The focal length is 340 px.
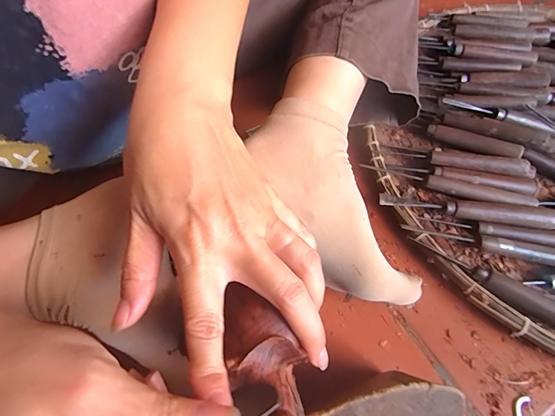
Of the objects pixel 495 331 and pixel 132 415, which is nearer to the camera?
pixel 132 415

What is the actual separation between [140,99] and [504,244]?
363mm

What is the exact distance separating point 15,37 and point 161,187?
0.130 m

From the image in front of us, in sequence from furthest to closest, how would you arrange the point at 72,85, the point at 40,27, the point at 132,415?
the point at 72,85, the point at 40,27, the point at 132,415

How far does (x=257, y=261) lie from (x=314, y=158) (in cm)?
13.0

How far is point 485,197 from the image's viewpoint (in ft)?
1.269

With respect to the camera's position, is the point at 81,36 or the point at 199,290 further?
the point at 81,36

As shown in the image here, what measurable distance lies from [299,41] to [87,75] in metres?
0.223

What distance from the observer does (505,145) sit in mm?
402

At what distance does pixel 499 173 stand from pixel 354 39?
0.226 m

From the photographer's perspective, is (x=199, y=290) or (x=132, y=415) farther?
(x=199, y=290)

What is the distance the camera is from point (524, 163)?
1.284 feet

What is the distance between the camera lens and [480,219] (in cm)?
37.2

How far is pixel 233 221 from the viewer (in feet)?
0.559

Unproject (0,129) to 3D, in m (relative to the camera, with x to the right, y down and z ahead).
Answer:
(-0.188, -0.053, 0.227)

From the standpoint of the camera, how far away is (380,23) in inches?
14.08

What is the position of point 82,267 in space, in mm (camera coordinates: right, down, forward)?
(-130, 40, 225)

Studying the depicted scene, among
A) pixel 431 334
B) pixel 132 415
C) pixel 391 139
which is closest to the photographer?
pixel 132 415

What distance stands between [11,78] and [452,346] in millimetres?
412

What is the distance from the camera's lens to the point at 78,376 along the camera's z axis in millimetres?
123

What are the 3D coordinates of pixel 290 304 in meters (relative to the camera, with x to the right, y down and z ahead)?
(0.006, 0.048, 0.169)

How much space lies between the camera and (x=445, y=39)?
509 millimetres

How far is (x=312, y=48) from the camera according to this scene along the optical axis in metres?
0.338
